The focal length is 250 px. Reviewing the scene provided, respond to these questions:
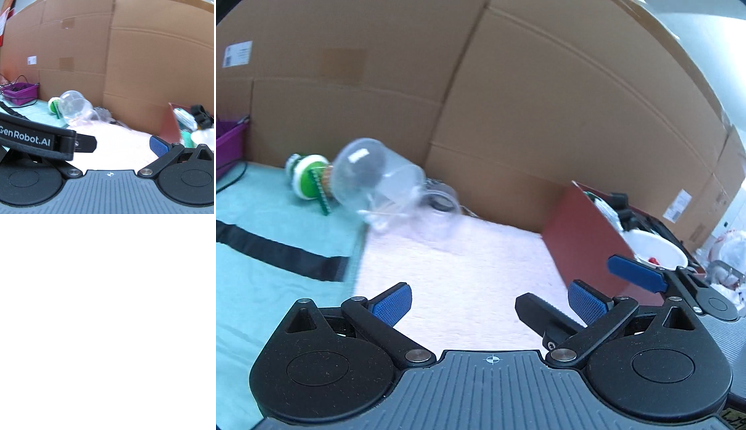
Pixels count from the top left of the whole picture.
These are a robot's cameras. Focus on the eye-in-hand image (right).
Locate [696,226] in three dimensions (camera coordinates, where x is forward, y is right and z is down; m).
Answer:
(0.596, 0.672, 0.010)

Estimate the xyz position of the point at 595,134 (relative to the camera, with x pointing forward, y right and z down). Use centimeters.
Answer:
(36.9, 17.6, -14.8)

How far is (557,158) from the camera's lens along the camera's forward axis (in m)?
0.386

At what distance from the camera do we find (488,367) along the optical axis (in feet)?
0.184

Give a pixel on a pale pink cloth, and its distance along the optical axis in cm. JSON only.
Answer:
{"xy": [468, 264], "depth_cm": 29.4}

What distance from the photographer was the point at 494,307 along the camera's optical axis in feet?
0.833

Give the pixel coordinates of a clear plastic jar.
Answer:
[375, 178]

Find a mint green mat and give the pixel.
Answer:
[265,291]

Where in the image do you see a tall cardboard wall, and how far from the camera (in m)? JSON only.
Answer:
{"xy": [547, 116], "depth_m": 0.342}

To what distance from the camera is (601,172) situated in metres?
0.414

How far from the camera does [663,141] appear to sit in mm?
389

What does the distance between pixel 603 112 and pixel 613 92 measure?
0.134ft

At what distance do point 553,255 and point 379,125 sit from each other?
1.069 feet

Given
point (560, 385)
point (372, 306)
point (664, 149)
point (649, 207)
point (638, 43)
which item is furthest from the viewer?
point (649, 207)

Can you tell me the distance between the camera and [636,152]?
39.7 cm

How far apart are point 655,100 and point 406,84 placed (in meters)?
0.422

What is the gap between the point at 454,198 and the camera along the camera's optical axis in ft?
1.114

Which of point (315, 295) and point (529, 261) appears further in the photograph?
point (529, 261)

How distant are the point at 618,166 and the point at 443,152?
0.314 metres

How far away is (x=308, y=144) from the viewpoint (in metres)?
0.294

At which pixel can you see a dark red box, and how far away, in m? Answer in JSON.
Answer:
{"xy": [584, 238], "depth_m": 0.316}

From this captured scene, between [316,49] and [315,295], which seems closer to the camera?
[315,295]
